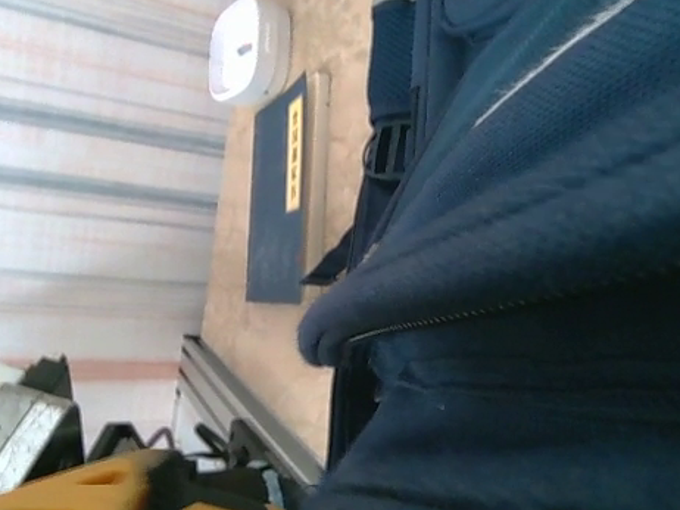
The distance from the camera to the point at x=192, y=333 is 30.3 inches.
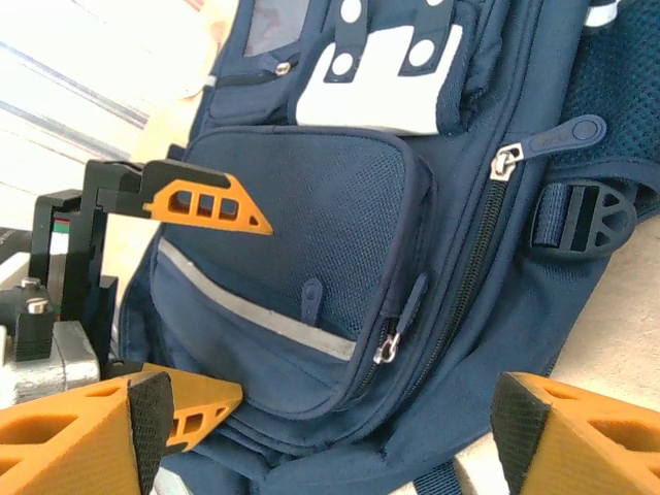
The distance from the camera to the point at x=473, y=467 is 7.4 inches.
